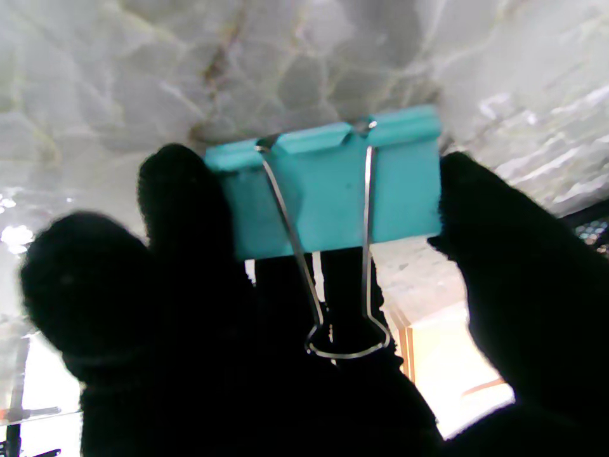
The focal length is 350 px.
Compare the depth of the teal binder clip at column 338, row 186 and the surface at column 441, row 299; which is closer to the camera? The teal binder clip at column 338, row 186
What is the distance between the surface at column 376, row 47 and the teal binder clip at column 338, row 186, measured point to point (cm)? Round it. About 3 centimeters
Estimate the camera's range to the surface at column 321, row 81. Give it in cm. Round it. About 7 centimeters
